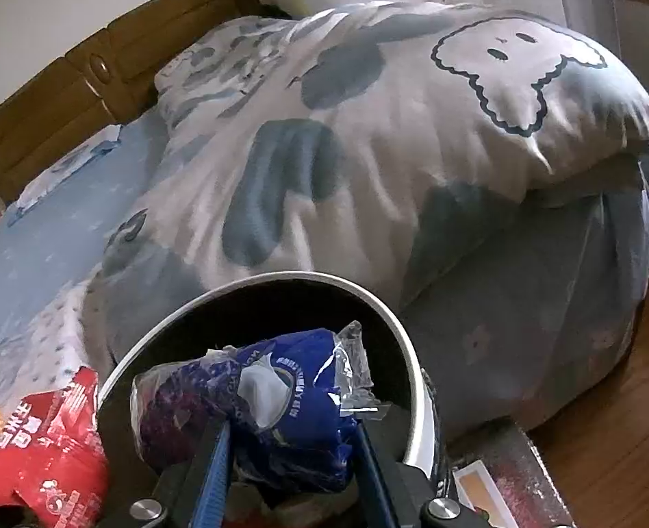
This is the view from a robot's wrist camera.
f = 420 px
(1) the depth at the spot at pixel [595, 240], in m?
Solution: Around 0.412 m
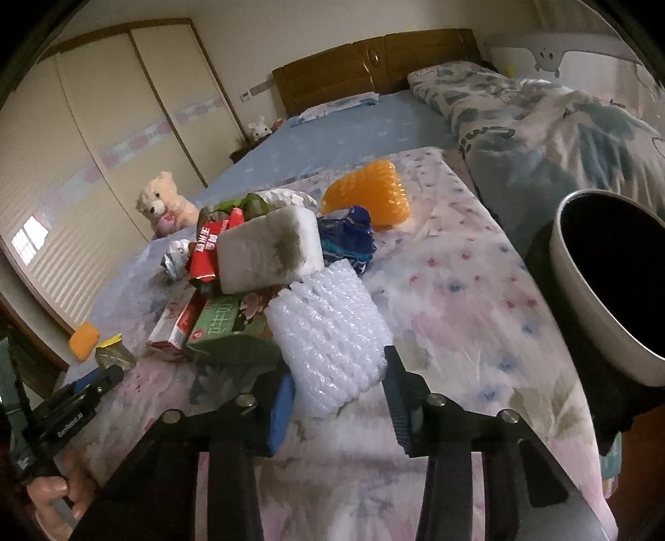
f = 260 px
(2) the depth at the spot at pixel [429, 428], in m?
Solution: Around 0.068 m
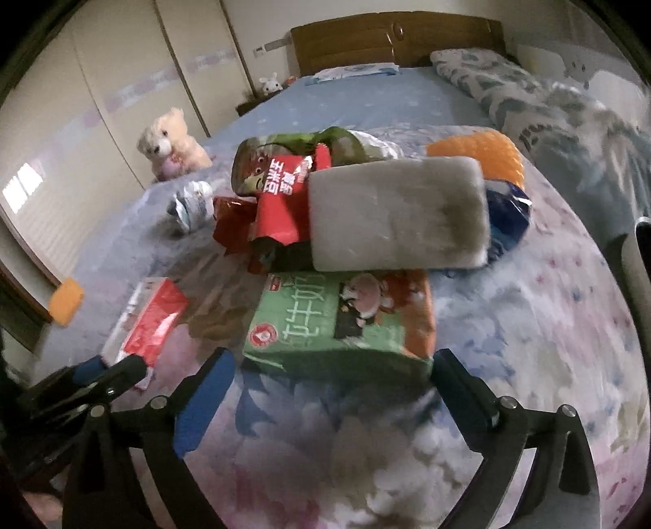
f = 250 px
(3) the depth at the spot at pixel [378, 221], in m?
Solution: Around 0.101 m
